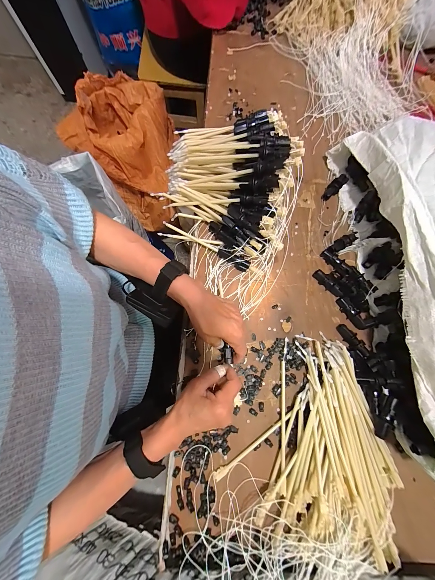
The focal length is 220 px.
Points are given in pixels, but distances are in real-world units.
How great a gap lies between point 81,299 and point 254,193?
0.303 metres

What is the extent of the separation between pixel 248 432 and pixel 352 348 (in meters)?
0.242

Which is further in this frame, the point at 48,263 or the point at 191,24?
the point at 191,24

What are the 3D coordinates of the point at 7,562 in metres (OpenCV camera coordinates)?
(-0.204, 0.264, 0.210)

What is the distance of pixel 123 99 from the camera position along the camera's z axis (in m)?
0.752

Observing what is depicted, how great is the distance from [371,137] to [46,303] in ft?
1.834

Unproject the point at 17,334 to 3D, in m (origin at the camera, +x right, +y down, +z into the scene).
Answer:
(-0.144, 0.032, 0.156)

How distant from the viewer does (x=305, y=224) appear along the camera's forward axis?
46.3 centimetres

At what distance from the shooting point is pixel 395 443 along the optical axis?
1.286 feet

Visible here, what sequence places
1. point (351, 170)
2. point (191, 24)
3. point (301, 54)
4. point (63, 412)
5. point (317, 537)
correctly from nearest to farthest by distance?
point (63, 412) < point (317, 537) < point (351, 170) < point (301, 54) < point (191, 24)

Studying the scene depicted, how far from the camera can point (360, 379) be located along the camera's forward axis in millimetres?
371

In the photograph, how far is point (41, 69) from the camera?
49.39 inches

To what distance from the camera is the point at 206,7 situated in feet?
1.581

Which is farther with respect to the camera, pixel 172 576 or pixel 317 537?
pixel 172 576

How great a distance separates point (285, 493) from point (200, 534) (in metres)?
0.145

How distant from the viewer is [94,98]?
70.9 centimetres

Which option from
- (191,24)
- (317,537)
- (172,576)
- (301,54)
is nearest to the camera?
(317,537)

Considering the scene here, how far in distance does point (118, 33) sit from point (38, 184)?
1067 mm

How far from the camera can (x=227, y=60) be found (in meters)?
0.528

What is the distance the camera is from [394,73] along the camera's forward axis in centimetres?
52.1

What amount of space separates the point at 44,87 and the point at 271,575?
208.3 cm

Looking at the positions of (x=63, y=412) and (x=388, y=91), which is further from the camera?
(x=388, y=91)

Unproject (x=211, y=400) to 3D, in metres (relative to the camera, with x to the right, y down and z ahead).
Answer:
(-0.008, 0.146, 0.287)
